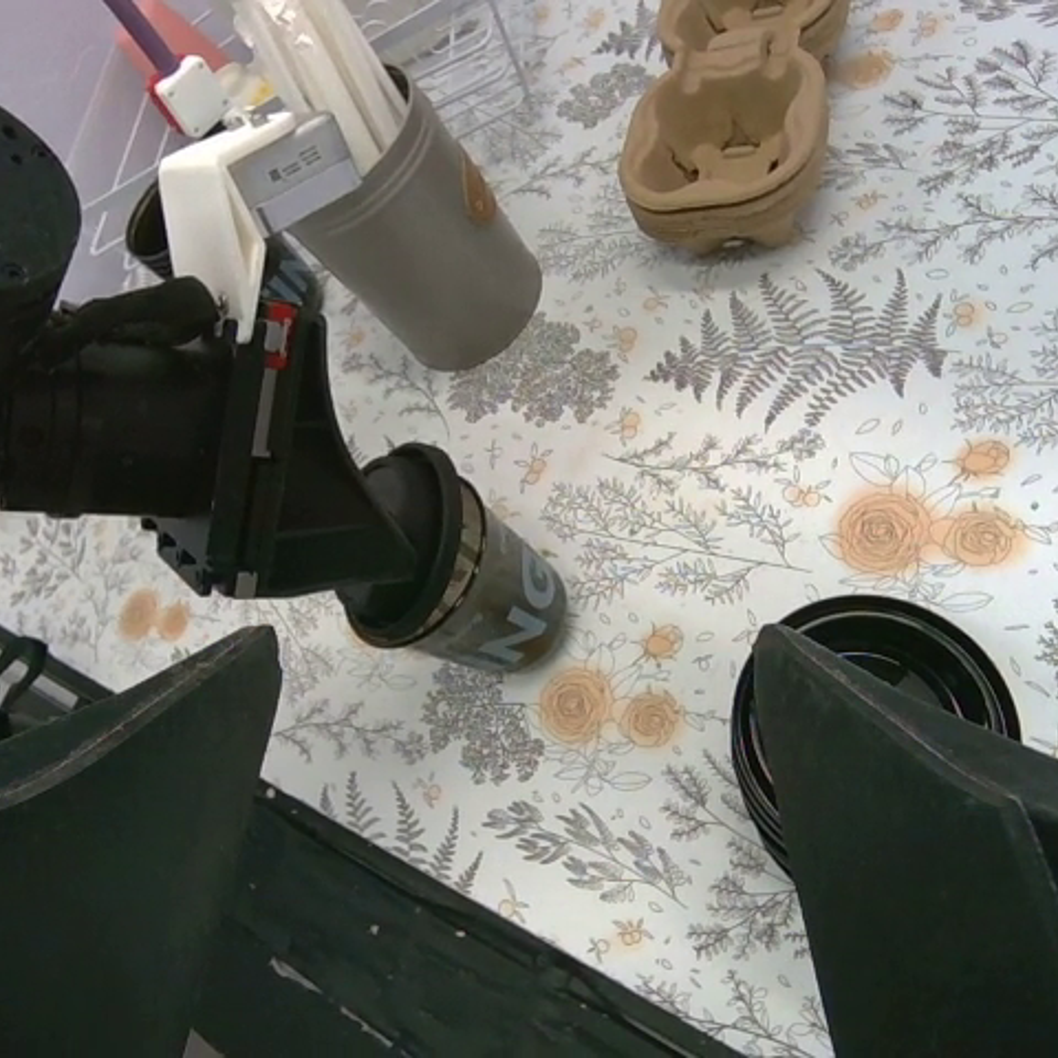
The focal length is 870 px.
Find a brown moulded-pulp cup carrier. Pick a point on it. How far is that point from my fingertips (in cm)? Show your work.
Where the fingertips would meet: pixel (513, 650), depth ≈ 14.9 cm
Brown moulded-pulp cup carrier: pixel (728, 131), depth ≈ 49.9 cm
Forward = object depth - fingertip depth = 49.9 - 14.9 = 35.0 cm
Right of the fingertips ≈ 12.2 cm
Down from the fingertips ≈ -25.5 cm
Distance = sqrt(forward^2 + right^2 + down^2) = sqrt(35.0^2 + 12.2^2 + (-25.5)^2) = 45.0 cm
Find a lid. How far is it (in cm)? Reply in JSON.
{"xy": [895, 640], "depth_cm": 30.0}
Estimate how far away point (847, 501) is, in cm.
42.1
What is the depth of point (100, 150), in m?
0.826
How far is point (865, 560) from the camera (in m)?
0.406
